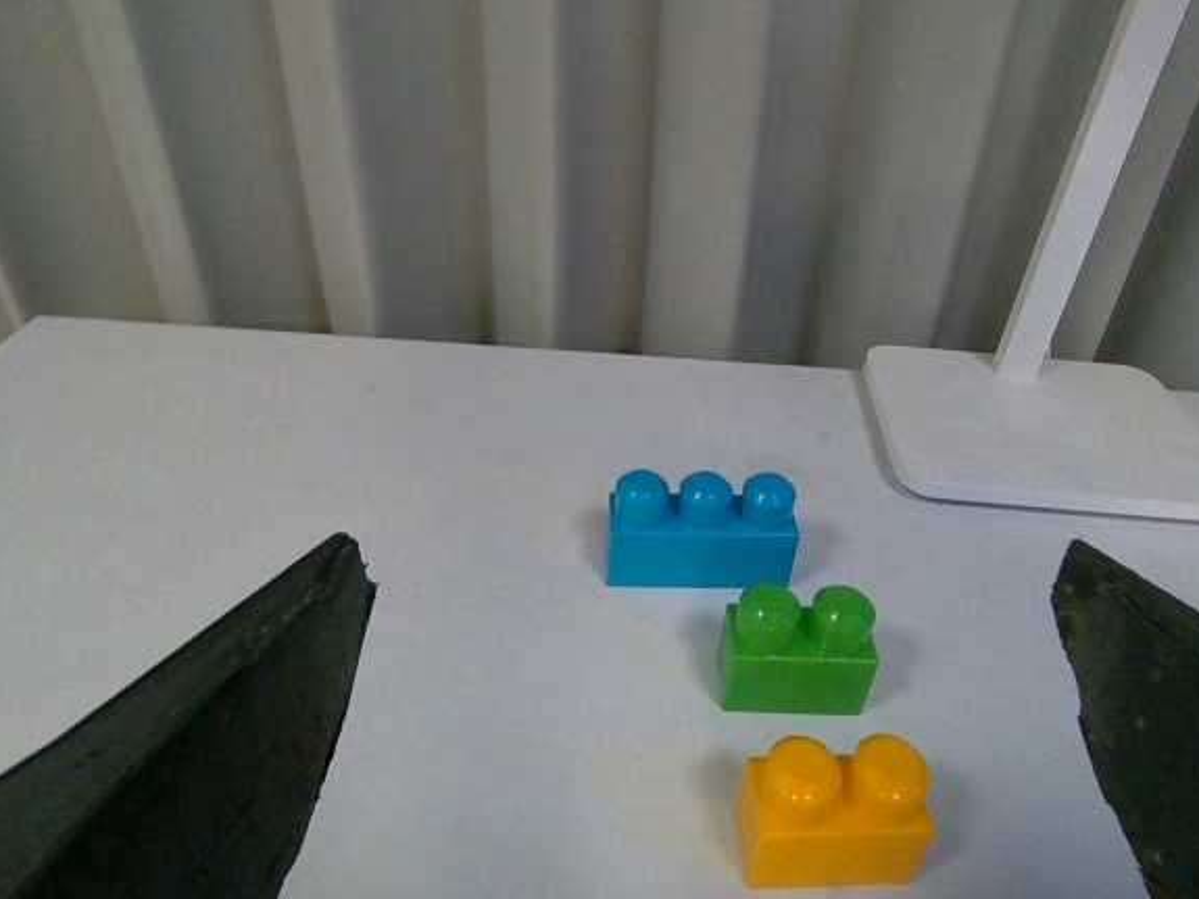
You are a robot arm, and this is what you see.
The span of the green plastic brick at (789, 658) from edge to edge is three inches.
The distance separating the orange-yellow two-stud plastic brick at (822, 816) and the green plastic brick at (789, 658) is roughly three inches.
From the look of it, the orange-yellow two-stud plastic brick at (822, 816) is eleven inches from the camera.
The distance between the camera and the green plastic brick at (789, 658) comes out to fourteen inches.
